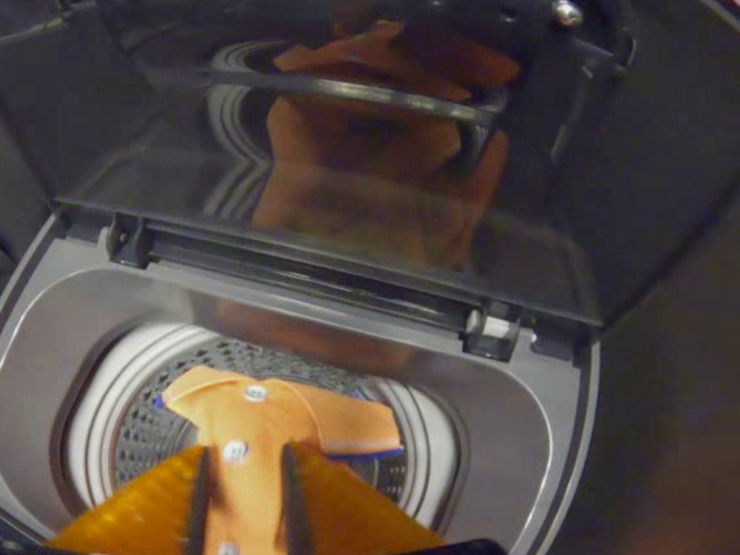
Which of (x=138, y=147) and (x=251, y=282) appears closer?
(x=138, y=147)

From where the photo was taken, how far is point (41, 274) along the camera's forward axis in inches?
8.46

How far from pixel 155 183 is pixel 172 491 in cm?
17.4

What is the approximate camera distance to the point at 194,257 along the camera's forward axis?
0.230 m

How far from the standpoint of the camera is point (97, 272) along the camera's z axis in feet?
0.721

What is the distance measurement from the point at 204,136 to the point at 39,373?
0.199m

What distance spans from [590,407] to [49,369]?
32.5 cm

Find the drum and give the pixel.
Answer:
(141, 422)

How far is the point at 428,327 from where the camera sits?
0.735 ft

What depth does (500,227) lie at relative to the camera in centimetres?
18.1

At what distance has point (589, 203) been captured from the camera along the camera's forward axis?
15.7 cm

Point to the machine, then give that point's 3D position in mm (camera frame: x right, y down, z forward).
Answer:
(25, 383), at (-209, 79, 185)

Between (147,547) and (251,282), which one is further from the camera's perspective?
(251,282)

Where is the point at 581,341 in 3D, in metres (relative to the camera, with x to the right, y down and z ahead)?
(0.128, 0.040, 0.218)

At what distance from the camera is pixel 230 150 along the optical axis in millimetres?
171

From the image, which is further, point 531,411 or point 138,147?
point 531,411

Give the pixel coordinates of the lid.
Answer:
(348, 112)

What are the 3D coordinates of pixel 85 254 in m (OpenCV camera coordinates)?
(-0.181, -0.018, 0.223)

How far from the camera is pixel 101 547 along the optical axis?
5.8 centimetres

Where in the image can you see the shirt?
(244, 538)

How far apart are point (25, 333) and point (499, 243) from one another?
0.283 m
